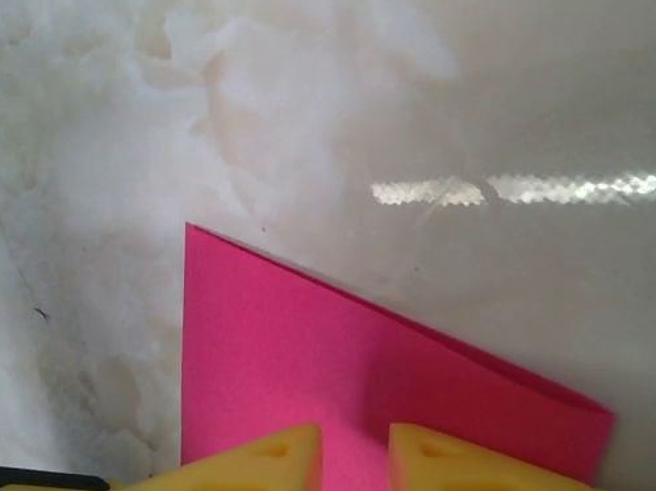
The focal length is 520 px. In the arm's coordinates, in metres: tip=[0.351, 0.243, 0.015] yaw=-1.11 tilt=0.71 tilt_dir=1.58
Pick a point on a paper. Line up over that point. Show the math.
Paper: at (314, 352)
Where the gripper would land: (373, 436)
Error right in the picture ≈ -0.014 m
Error up in the picture ≈ 0.014 m
Picture right, in the arm's axes = (cos(yaw), sin(yaw)) = (cos(-1.11), sin(-1.11)) = (0.445, -0.896)
Picture up, in the arm's axes = (-sin(yaw), cos(yaw)) = (0.896, 0.445)
Move = error right × picture right + error up × picture up = -0.014 × (0.445, -0.896) + 0.014 × (0.896, 0.445) = (0.006, 0.019) m
Target = tip + move = (0.351, 0.243) + (0.006, 0.019) = (0.357, 0.262) m
Distance to move = √(0.006² + 0.019²) = 0.01992 m
Lined up to begin with (within 0.02 m)? 0.01992 < 0.02, so yes
